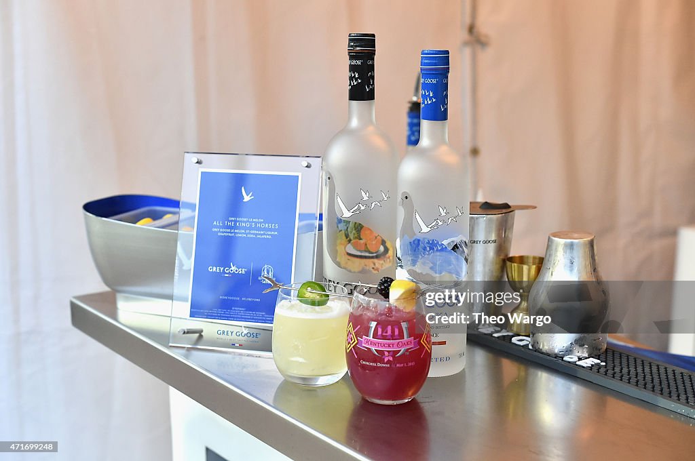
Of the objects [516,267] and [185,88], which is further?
[185,88]

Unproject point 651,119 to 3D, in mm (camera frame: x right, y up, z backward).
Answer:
(1013, 369, -2328)

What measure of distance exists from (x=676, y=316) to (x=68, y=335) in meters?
1.91

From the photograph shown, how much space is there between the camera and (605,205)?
2.36m

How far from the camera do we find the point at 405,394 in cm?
75

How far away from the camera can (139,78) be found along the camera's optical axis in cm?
155

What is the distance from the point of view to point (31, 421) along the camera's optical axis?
59.3 inches

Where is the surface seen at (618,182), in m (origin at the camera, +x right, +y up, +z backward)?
(0.91, 0.16, -2.35)

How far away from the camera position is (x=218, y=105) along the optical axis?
1.65 meters

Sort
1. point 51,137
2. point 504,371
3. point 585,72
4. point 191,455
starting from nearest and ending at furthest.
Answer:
point 504,371
point 191,455
point 51,137
point 585,72

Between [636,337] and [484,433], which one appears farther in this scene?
[636,337]

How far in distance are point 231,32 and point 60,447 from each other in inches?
40.1

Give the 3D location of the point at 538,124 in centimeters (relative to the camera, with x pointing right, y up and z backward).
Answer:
(60, 33, -219)

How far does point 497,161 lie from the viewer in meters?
2.17

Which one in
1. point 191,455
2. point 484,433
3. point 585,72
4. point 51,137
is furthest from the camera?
point 585,72

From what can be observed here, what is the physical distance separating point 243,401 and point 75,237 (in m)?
0.88

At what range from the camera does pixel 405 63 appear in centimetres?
192

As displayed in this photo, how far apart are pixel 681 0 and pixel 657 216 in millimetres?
711

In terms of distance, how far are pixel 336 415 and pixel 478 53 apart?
1.59 meters

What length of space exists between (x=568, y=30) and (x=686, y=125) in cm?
55

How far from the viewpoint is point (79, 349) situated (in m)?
1.54

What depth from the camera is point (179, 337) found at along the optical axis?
94 cm
